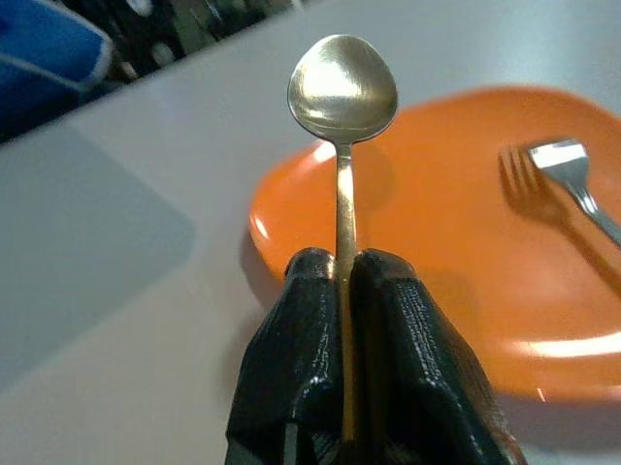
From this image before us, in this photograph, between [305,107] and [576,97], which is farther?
[576,97]

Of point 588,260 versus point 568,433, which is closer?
point 568,433

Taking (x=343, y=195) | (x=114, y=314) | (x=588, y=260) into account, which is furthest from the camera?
(x=114, y=314)

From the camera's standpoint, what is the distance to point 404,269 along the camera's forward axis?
0.268 ft

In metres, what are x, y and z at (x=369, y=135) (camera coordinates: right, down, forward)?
(0.019, -0.036, 0.138)

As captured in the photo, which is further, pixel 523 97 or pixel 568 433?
pixel 523 97

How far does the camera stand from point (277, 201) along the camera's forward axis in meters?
0.237

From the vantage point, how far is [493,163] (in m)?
0.233

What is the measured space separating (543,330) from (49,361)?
0.247 m

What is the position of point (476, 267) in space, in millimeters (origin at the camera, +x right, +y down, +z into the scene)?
(76, 16, 184)

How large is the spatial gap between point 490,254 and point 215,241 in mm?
161

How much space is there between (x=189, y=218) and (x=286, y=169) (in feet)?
0.263

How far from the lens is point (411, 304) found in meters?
0.069

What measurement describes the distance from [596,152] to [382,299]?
0.214 m

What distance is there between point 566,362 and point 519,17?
1.252 ft

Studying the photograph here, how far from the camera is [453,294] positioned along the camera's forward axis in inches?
6.92

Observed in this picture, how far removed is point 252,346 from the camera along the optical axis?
6.7cm

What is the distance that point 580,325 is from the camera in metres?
0.153

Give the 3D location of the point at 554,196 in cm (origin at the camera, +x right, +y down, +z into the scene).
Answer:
(12.6, -2.1, 20.4)

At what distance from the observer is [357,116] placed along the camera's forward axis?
0.138m

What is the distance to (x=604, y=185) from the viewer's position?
0.655 feet

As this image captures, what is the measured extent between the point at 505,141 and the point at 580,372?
152 millimetres

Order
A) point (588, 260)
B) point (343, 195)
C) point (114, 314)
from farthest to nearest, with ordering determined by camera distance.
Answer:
point (114, 314) → point (588, 260) → point (343, 195)
